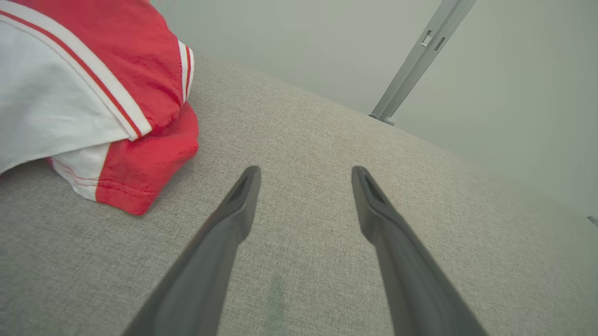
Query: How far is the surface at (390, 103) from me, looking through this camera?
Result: Depth: 654 millimeters.
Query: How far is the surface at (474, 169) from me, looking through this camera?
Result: Depth: 373 millimeters.
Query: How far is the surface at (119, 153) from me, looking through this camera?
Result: Depth: 149 millimeters.
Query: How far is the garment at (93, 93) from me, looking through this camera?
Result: Depth: 137 millimeters.
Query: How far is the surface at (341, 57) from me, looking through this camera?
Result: Depth: 586 millimeters.
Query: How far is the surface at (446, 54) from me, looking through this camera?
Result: Depth: 546 millimeters.
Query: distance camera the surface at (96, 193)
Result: Approximately 153 millimeters.
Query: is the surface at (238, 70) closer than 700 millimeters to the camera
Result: yes
